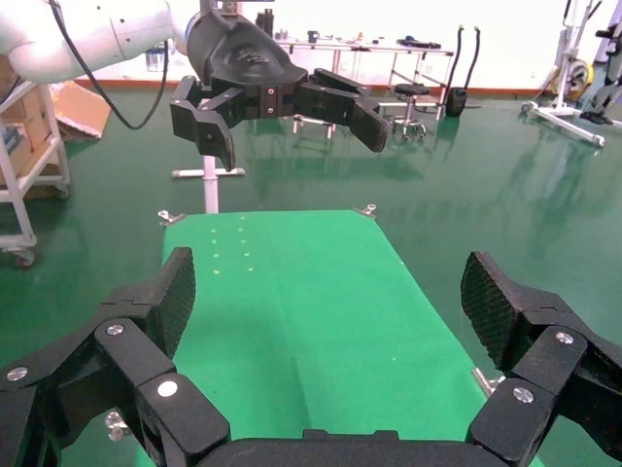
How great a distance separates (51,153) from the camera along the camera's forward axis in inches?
85.23

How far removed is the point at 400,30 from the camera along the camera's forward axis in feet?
15.109

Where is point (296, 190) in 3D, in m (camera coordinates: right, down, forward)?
(-0.102, -0.312, 3.071)

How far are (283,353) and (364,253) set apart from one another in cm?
41.0

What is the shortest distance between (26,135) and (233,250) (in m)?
1.590

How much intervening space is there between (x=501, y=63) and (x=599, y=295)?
3632mm

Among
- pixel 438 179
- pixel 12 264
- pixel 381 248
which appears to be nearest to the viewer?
pixel 381 248

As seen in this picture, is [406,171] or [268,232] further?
[406,171]

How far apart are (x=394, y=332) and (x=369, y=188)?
2.316m

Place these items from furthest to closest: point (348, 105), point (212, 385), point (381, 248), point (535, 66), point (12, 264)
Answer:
point (535, 66) > point (12, 264) > point (381, 248) > point (212, 385) > point (348, 105)

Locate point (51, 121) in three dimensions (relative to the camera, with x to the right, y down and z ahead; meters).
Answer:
(-1.416, -0.612, 2.278)

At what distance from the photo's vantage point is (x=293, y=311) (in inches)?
36.38

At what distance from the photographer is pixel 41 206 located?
2534 mm

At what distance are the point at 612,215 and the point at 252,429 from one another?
3.173m

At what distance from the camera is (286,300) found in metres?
0.956

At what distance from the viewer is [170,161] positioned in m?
3.174

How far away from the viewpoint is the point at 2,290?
187.7 cm

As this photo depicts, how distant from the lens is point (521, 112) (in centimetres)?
484.0

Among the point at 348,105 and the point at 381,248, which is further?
the point at 381,248

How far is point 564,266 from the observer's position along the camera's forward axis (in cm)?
242.4

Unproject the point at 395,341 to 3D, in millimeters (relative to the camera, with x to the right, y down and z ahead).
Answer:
(172, 221, 865)

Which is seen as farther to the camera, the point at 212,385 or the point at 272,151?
the point at 272,151

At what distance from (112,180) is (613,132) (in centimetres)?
474.4
